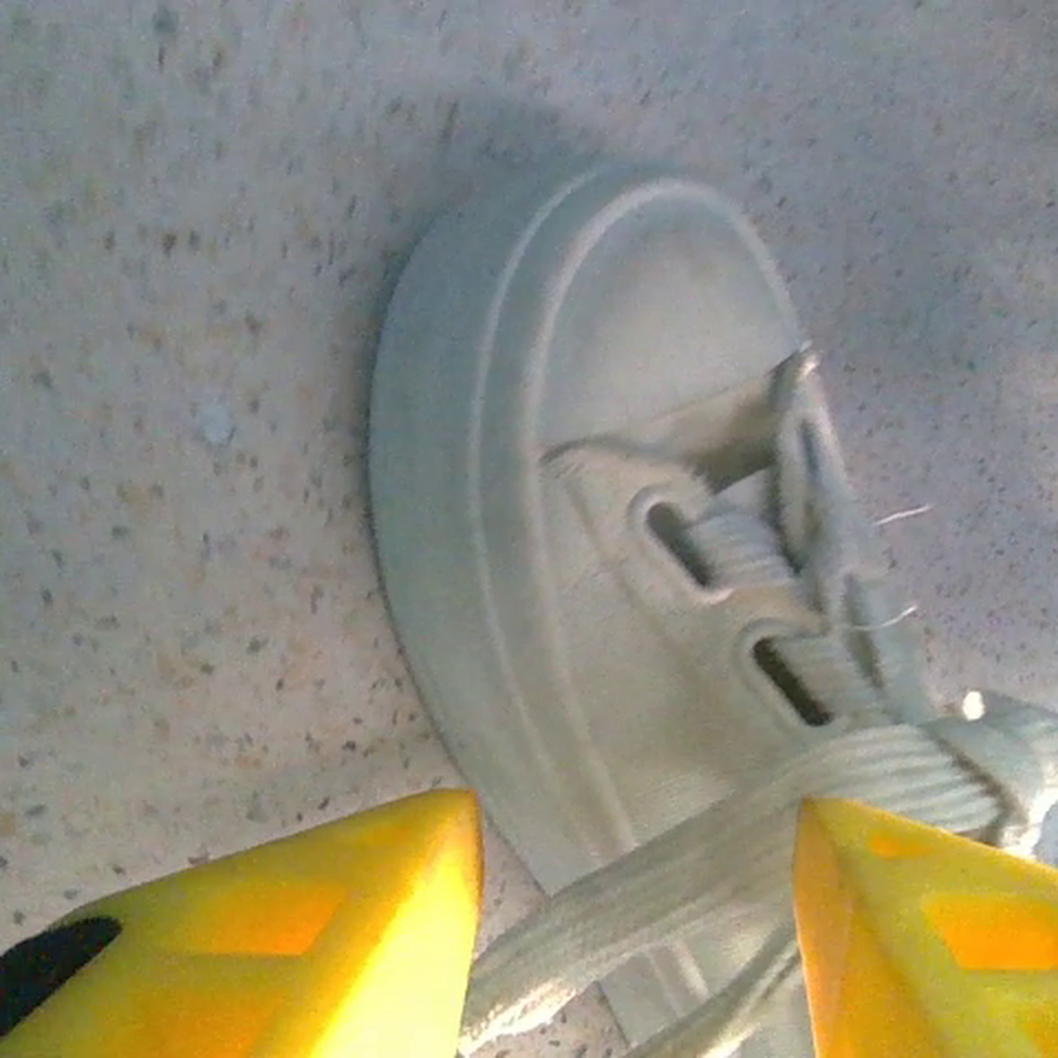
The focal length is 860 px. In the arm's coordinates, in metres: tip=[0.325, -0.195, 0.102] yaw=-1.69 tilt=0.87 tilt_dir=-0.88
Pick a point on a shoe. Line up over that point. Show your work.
Shoe: pixel (653, 627)
Going straight down, the gripper lands at: (341, 748)
Error right in the image ≈ 0.038 m
Error up in the image ≈ 0.023 m
Image right, in the arm's axes = (cos(yaw), sin(yaw)) = (cos(-1.69), sin(-1.69)) = (-0.119, -0.993)
Image up, in the arm's axes = (-sin(yaw), cos(yaw)) = (0.993, -0.119)
Move = error right × image right + error up × image up = 0.038 × (-0.119, -0.993) + 0.023 × (0.993, -0.119) = (0.018, -0.040) m
Goal = tip + move = (0.325, -0.195) + (0.018, -0.040) = (0.343, -0.235) m
Distance to move = √(0.018² + (-0.040)²) = 0.044 m
Lined up before the move (within 0.02 m)? 0.044 ≥ 0.02, so no
